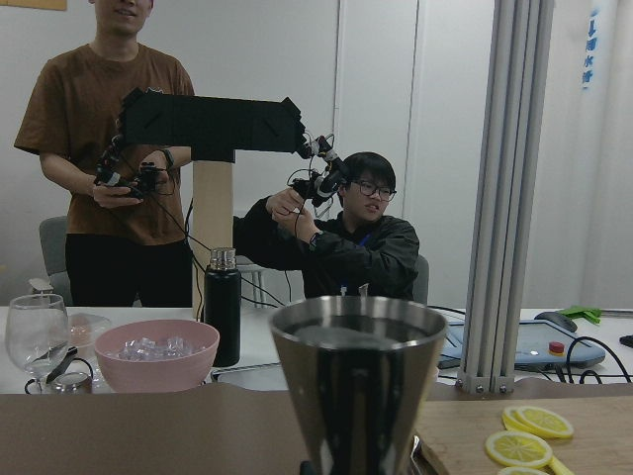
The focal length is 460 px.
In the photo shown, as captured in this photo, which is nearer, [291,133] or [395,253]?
[291,133]

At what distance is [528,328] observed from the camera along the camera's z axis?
3.680ft

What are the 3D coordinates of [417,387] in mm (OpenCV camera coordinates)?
(42, 62, 192)

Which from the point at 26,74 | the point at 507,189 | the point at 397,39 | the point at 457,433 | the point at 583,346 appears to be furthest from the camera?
the point at 397,39

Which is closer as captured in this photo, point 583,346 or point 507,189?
point 507,189

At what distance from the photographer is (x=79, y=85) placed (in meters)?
1.359

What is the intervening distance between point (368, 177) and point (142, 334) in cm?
88.4

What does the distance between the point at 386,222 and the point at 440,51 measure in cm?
143.0

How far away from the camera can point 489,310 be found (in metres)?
0.582

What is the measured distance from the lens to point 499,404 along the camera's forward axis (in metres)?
0.545

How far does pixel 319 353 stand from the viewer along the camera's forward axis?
187mm

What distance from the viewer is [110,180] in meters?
1.206

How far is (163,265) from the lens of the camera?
153.7 centimetres

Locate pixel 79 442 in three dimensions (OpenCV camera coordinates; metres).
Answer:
(-0.237, 0.202, 0.458)

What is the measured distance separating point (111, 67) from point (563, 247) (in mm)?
2329

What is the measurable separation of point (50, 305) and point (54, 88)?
1.002 m

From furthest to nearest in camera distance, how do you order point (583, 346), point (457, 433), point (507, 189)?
point (583, 346), point (507, 189), point (457, 433)

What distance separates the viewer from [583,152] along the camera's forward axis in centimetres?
237.5

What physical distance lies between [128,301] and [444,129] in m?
1.915

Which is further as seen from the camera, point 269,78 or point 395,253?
point 269,78

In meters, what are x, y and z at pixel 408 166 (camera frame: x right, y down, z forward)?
(0.520, -0.416, 2.606)

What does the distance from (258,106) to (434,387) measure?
0.785 m

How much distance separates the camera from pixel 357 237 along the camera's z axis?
5.257 ft
